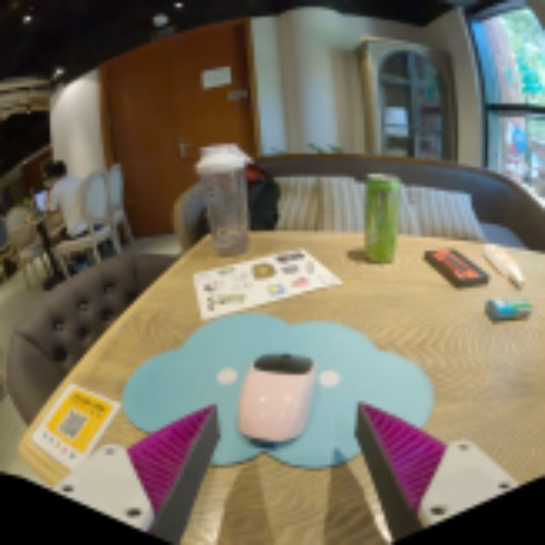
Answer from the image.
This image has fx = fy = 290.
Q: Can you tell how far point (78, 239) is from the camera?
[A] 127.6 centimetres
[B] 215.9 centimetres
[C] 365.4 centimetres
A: [B] 215.9 centimetres
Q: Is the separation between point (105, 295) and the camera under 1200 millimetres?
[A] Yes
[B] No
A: [A] Yes
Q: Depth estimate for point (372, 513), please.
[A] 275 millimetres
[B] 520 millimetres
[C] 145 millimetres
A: [C] 145 millimetres
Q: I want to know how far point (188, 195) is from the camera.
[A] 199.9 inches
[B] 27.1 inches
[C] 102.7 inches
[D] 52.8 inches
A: [D] 52.8 inches
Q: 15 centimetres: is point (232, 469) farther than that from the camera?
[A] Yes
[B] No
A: [A] Yes
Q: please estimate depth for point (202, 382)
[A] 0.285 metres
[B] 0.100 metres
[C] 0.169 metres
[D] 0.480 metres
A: [A] 0.285 metres
